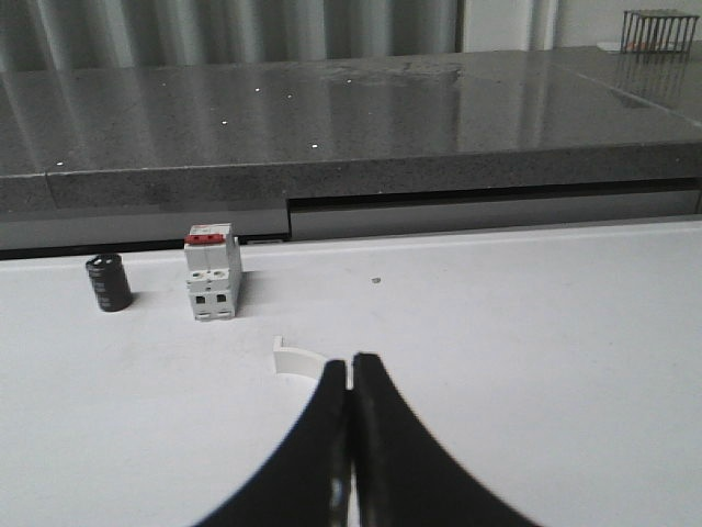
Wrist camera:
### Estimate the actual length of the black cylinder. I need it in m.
0.051

